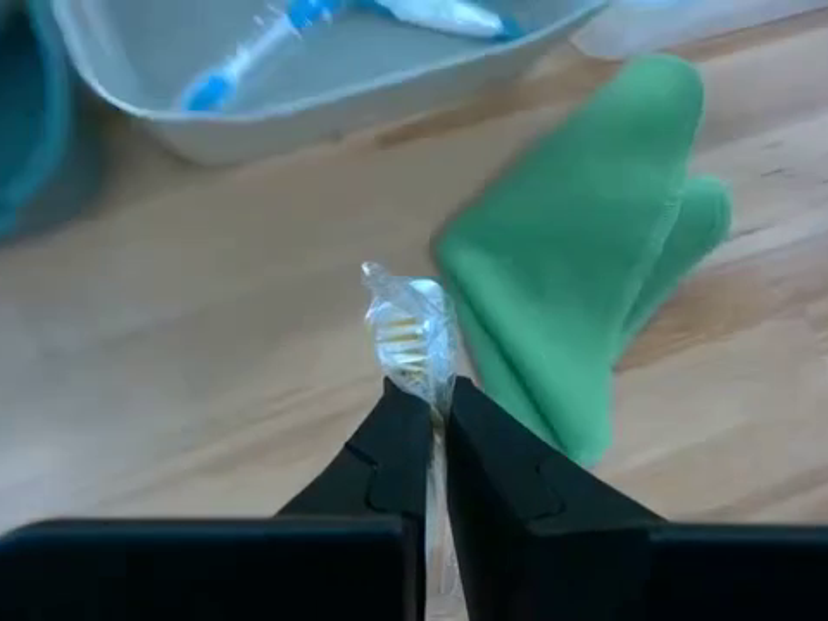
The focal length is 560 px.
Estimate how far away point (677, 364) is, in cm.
27.4
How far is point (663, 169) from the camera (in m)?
0.241
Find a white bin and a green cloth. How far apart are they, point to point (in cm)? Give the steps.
White bin: at (371, 52), depth ~ 25.5 cm
Green cloth: at (575, 244), depth ~ 25.1 cm
Gap in the image plane ~ 12.7 cm
Depth gap = 25.5 - 25.1 = 0.4 cm
Straight-line distance = sqrt(gap in the image plane**2 + depth gap**2) = sqrt(12.7**2 + 0.4**2) = 12.7 cm
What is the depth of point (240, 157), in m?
0.240
